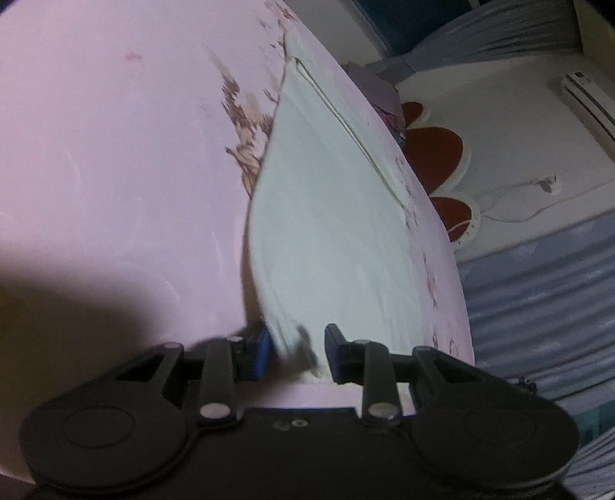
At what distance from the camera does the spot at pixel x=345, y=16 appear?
Depth: 1448 mm.
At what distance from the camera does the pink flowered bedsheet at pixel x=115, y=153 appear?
Depth: 97 mm.
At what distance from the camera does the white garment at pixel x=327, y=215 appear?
Depth: 239 mm.
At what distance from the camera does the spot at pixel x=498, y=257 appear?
Depth: 1133 mm.
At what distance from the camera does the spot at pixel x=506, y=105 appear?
Depth: 1445 mm.
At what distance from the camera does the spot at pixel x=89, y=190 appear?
Depth: 86 mm.
